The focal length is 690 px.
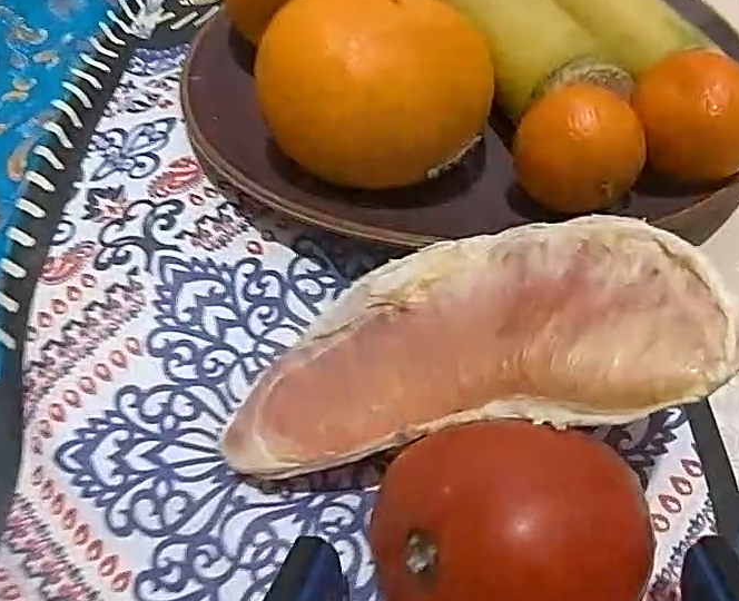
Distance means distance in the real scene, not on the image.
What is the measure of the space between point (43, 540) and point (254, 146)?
0.384 ft

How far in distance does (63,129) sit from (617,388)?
189 mm

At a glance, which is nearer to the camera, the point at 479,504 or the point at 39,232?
the point at 479,504

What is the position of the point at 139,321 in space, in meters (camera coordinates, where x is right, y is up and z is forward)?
(-0.059, -0.004, 0.168)

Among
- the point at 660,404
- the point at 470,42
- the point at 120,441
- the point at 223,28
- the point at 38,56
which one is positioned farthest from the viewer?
the point at 38,56

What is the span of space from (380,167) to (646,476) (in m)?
0.10

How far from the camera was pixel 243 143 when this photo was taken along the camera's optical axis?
7.48 inches

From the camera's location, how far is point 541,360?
0.369 feet

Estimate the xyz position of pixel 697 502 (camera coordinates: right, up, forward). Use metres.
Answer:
(0.071, -0.044, 0.132)

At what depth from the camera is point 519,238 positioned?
132 millimetres

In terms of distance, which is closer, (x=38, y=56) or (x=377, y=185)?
(x=377, y=185)

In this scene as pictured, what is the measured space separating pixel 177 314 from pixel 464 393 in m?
0.08

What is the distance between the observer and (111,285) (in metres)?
0.17

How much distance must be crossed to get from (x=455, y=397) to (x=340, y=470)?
0.121ft

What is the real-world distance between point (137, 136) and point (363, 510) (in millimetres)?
139

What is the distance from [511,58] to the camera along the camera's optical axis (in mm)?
186

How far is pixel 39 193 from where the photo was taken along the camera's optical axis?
19.3 centimetres

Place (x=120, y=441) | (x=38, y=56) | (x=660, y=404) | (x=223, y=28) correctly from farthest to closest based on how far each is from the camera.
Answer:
(x=38, y=56) > (x=223, y=28) > (x=120, y=441) > (x=660, y=404)

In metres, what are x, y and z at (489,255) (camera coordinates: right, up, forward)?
(0.023, 0.009, 0.134)

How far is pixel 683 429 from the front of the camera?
14.3cm

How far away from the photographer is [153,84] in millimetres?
227

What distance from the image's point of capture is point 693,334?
0.316 ft

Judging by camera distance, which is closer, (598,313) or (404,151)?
(598,313)
